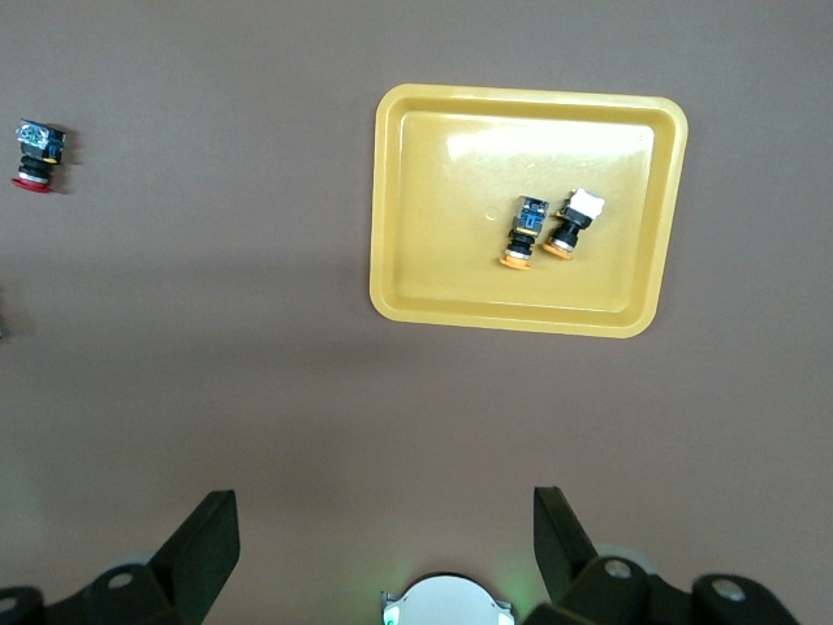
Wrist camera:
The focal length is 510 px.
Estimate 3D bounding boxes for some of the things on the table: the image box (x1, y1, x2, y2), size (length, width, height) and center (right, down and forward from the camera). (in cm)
- yellow plastic tray: [370, 85, 687, 337]; [33.1, 26.3, 2.4]; [11.8, -11.2, 57.5] cm

